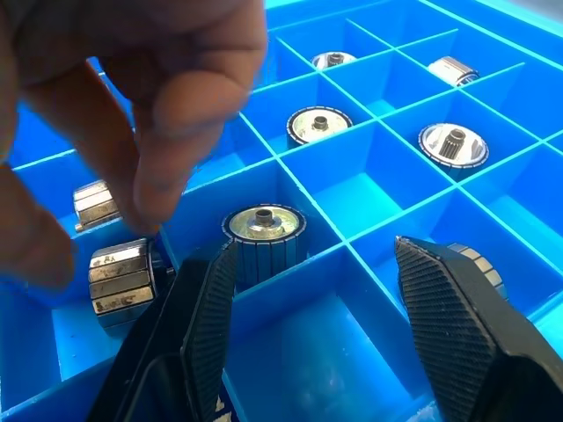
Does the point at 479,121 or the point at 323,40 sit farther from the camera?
The point at 323,40.

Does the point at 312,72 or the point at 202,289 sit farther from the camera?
The point at 312,72.

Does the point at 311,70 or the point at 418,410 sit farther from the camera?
The point at 311,70.

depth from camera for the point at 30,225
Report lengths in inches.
3.2 in.

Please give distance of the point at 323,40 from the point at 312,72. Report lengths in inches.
2.6 in.

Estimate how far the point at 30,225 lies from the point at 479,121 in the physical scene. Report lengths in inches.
8.0 in.

